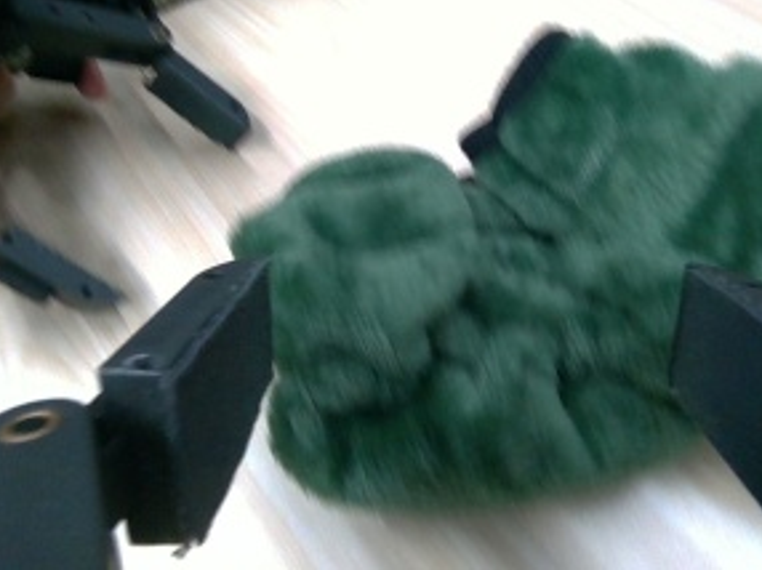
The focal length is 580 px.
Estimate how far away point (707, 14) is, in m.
0.28
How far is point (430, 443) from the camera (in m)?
0.15
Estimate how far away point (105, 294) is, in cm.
18.5
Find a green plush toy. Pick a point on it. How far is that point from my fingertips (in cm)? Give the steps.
Where the fingertips would meet: at (460, 284), depth ≈ 11.2 cm
Green plush toy: at (475, 294), depth ≈ 16.3 cm
Ahead = object depth − fingertip depth = 16.3 − 11.2 = 5.1 cm
Right of the fingertips ≈ 0.8 cm
Down from the fingertips ≈ 0.6 cm
Straight-line distance = √(ahead² + right² + down²) = √(5.1² + 0.8² + 0.6²) = 5.2 cm
